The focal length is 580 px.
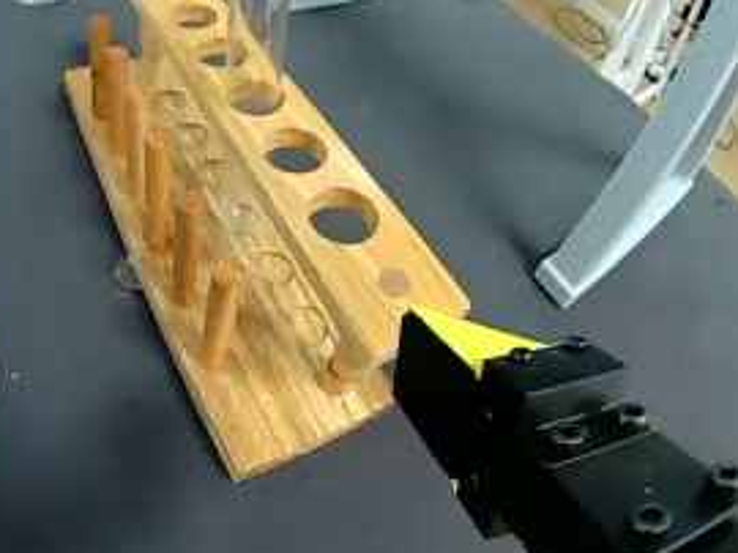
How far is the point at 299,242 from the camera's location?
16.6cm

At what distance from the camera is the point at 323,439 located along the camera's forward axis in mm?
209

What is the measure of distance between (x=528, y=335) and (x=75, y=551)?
21.0 centimetres

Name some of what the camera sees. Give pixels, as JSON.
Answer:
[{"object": "wooden rack", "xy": [255, 266]}]

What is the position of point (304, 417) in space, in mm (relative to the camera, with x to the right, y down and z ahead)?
(-21, 53, 210)

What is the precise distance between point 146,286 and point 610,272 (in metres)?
0.244

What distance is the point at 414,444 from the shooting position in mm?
230

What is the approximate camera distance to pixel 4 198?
0.239 m

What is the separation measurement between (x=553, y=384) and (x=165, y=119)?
0.235m

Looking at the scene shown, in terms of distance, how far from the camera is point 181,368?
0.212 metres

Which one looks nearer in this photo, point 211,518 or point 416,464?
point 211,518

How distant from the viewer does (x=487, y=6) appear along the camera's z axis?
46.7 centimetres

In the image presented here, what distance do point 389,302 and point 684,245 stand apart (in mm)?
271

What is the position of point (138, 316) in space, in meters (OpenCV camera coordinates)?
(-0.094, 0.019, 0.229)

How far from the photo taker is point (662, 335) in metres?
0.292

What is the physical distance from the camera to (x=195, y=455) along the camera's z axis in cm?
20.4

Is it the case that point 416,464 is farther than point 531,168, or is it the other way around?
point 531,168

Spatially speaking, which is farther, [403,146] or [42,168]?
[403,146]
